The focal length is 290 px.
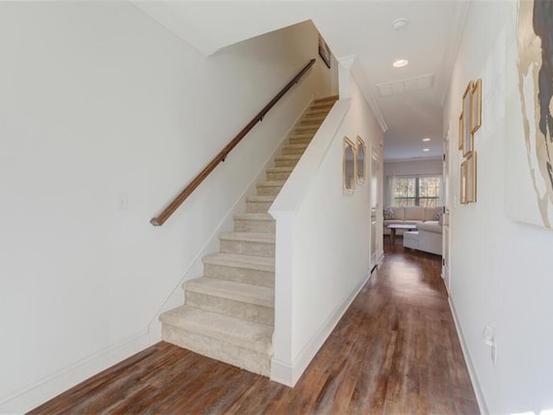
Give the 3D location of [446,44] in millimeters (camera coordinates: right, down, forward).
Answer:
(1497, -1441, 2560)

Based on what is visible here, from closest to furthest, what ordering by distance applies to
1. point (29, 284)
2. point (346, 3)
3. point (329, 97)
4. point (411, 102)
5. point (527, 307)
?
point (527, 307) → point (29, 284) → point (346, 3) → point (411, 102) → point (329, 97)

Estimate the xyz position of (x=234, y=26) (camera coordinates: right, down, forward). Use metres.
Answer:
(-0.34, -1.45, 2.28)

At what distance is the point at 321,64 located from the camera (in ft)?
19.5

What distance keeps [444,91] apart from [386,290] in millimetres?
2598

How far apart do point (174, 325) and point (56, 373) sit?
2.42 ft

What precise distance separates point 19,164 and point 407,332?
9.59 ft

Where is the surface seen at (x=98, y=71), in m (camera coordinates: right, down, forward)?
(-1.12, -0.85, 1.76)

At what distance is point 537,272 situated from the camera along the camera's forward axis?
0.88m

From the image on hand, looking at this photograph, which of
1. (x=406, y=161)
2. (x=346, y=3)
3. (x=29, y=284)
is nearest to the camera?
(x=29, y=284)

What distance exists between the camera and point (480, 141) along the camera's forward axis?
1653 millimetres

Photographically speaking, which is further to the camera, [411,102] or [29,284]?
[411,102]

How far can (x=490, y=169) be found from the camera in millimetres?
1453

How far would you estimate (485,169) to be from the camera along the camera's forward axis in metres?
1.55

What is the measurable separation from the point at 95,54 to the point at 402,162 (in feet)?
32.2

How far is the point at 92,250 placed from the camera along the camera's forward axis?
5.76 ft

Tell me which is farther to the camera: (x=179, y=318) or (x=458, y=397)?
(x=179, y=318)

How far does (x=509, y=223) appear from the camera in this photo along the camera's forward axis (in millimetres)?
1162

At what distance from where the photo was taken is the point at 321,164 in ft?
7.10

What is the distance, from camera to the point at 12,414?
140cm

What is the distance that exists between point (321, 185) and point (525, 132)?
4.57 ft

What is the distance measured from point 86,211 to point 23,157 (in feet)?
1.38
